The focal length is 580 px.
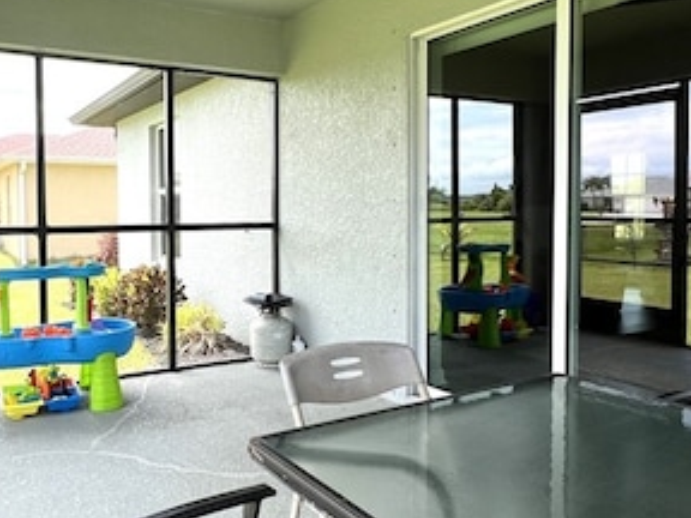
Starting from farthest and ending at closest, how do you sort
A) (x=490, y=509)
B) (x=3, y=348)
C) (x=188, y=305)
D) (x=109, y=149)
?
(x=188, y=305) > (x=109, y=149) > (x=3, y=348) > (x=490, y=509)

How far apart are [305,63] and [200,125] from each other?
1507 millimetres

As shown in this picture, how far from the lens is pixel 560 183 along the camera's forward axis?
10.9 ft

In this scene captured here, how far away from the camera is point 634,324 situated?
4.15m

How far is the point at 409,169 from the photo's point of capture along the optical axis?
401 cm

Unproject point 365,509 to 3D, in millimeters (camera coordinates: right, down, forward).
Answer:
(22, 489, 1199)

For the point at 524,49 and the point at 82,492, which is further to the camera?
the point at 524,49

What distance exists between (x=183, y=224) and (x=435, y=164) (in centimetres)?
207

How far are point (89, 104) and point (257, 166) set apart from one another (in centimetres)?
162

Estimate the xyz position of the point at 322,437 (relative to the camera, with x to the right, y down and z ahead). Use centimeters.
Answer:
(-8, 46, 155)

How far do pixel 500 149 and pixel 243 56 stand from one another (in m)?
2.22

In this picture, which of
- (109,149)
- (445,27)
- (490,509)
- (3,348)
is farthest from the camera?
(109,149)

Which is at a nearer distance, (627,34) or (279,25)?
(627,34)

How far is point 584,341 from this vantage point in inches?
139

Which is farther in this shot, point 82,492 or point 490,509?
point 82,492

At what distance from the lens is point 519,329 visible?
3.85 meters

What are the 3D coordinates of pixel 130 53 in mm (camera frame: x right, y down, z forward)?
(-1638, -1549, 4088)

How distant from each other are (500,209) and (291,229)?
1815mm

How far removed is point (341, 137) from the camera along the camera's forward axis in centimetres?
448

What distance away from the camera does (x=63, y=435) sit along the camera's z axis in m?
3.21

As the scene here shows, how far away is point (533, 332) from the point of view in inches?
145

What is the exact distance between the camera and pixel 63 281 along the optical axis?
4.12 meters

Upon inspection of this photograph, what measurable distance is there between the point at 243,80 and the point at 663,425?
4425 millimetres
